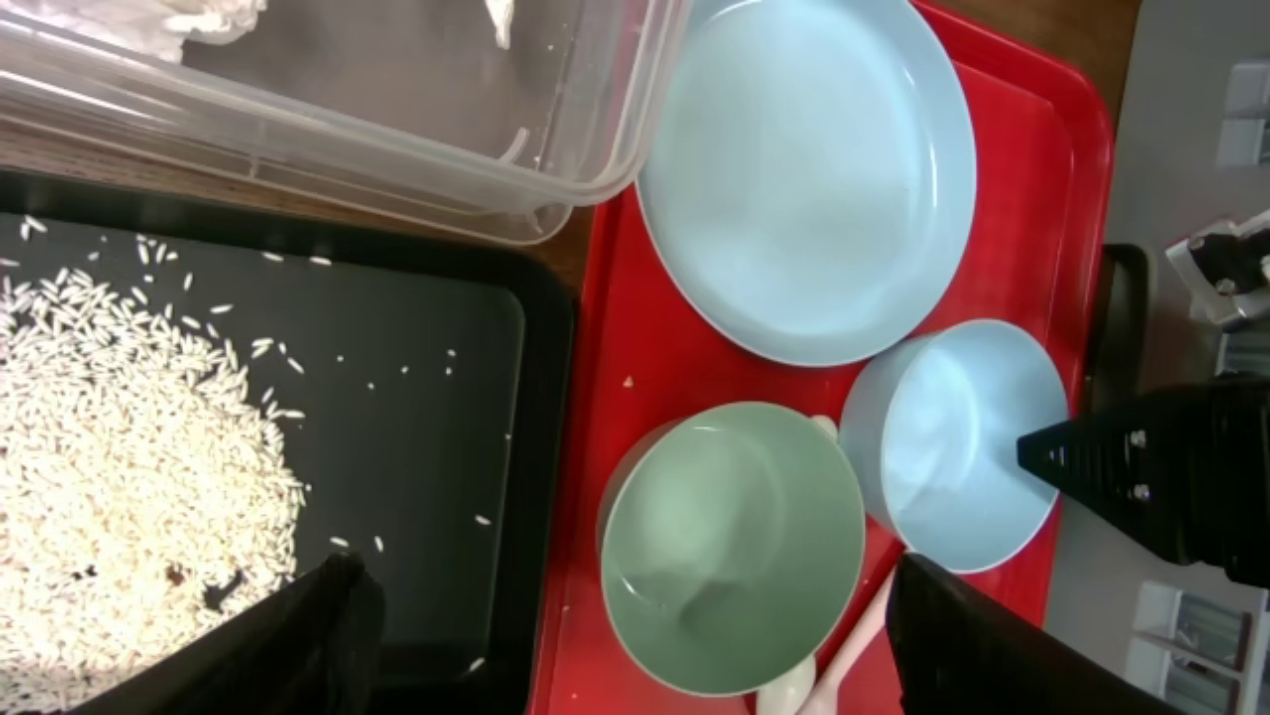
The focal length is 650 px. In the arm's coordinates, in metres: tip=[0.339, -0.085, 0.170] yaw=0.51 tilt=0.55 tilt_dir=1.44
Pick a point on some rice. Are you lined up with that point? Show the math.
Rice: at (151, 493)
Going straight down, the gripper lands at: (482, 429)
Gap right in the picture ≈ -0.115 m
Gap up in the picture ≈ -0.018 m
Picture right, in the arm's axes = (cos(yaw), sin(yaw)) = (cos(0.51), sin(0.51)) = (0.873, 0.488)
Picture up, in the arm's axes = (-sin(yaw), cos(yaw)) = (-0.488, 0.873)
Move = gap right · picture right + gap up · picture up = -0.115 · (0.873, 0.488) + (-0.018) · (-0.488, 0.873) = (-0.092, -0.072) m
New position = tip + move = (0.339, -0.085) + (-0.092, -0.072) = (0.247, -0.157) m
Distance to move = √((-0.092)² + (-0.072)²) = 0.117 m
Lined up (within 0.02 m)? 0.117 ≥ 0.02, so no
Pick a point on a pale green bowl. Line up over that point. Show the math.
Pale green bowl: at (735, 507)
Going straight down, the gripper lands at: (482, 429)
Gap right in the picture ≈ 0.117 m
Gap up in the picture ≈ -0.041 m
Picture right, in the arm's axes = (cos(yaw), sin(yaw)) = (cos(0.51), sin(0.51)) = (0.873, 0.488)
Picture up, in the arm's axes = (-sin(yaw), cos(yaw)) = (-0.488, 0.873)
Move = gap right · picture right + gap up · picture up = 0.117 · (0.873, 0.488) + (-0.041) · (-0.488, 0.873) = (0.122, 0.021) m
New position = tip + move = (0.339, -0.085) + (0.122, 0.021) = (0.461, -0.064) m
Distance to move = √(0.122² + 0.021²) = 0.124 m
Lined up before the move (within 0.02 m)? 0.124 ≥ 0.02, so no
